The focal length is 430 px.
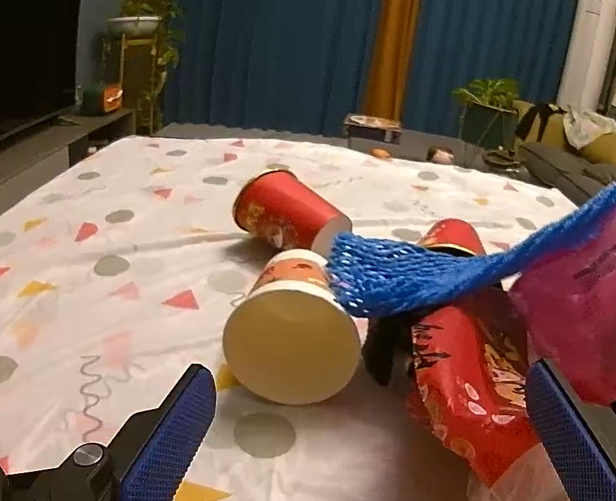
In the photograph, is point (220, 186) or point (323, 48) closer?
point (220, 186)

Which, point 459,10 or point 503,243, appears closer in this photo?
point 503,243

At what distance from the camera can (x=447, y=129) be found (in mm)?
3162

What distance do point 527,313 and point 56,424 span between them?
0.26m

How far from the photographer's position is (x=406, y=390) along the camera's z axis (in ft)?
0.79

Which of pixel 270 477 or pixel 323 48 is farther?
pixel 323 48

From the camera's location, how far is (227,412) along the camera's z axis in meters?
0.22

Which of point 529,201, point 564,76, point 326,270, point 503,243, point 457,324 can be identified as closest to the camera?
point 457,324

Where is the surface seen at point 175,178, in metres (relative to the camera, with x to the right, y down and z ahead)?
(-0.168, -0.089, 0.512)

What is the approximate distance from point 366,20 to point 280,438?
10.568 ft

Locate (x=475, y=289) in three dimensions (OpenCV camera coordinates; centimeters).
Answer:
(8.1, 1.9, 19.4)

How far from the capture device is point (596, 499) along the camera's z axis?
56 mm

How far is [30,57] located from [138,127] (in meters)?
0.94

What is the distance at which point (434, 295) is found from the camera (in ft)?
0.63

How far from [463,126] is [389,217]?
1.09 metres

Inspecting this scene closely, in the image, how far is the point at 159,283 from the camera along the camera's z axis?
0.32 meters

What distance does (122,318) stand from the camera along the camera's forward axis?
0.906 ft

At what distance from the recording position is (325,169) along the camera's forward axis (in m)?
0.58

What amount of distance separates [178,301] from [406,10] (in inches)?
124.91

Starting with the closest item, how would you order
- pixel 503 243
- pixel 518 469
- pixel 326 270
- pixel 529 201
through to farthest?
1. pixel 518 469
2. pixel 326 270
3. pixel 503 243
4. pixel 529 201

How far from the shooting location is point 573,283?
0.17 metres

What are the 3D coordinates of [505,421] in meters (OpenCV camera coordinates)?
(0.068, 0.060, 0.128)

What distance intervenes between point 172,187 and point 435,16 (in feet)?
9.97
